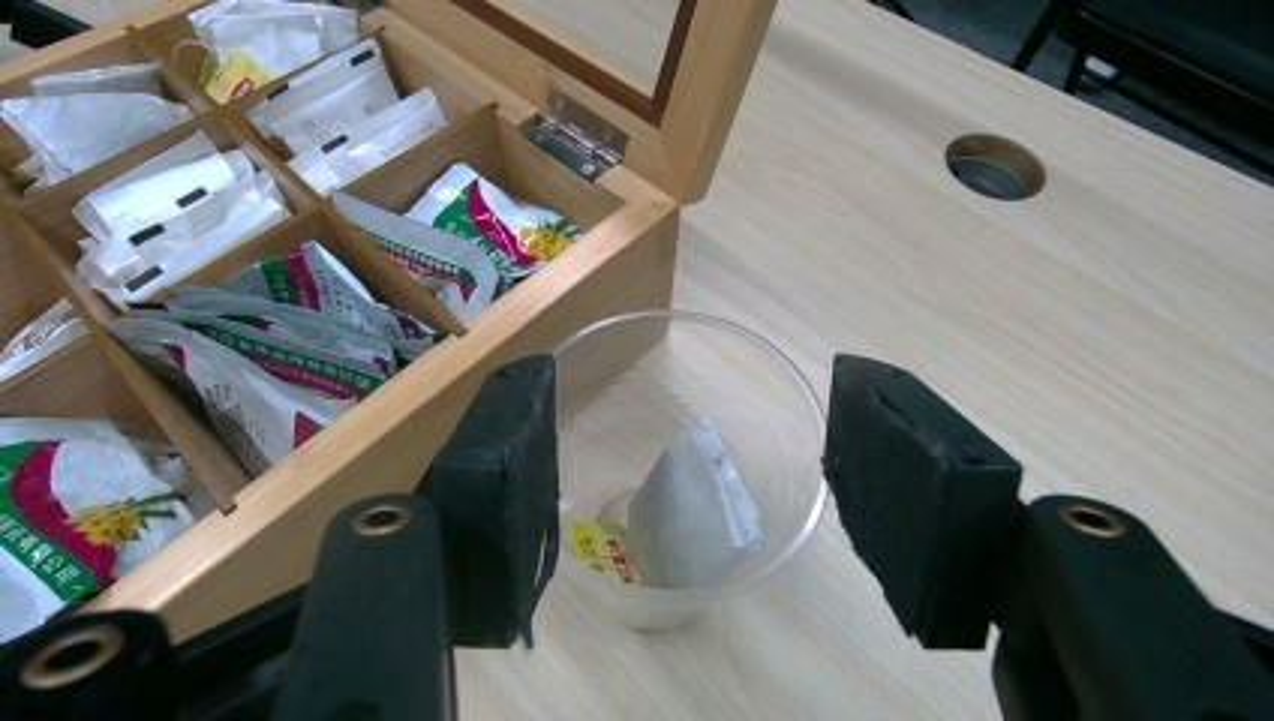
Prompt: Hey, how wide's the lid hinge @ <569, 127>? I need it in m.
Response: 0.020 m.

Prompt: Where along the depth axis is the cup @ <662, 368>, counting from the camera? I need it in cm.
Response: 17.9 cm.

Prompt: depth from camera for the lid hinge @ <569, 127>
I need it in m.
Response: 0.228 m.

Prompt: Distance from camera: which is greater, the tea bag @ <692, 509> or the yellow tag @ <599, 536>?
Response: The yellow tag.

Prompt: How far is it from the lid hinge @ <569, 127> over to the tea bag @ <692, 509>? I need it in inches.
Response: 5.4 in.

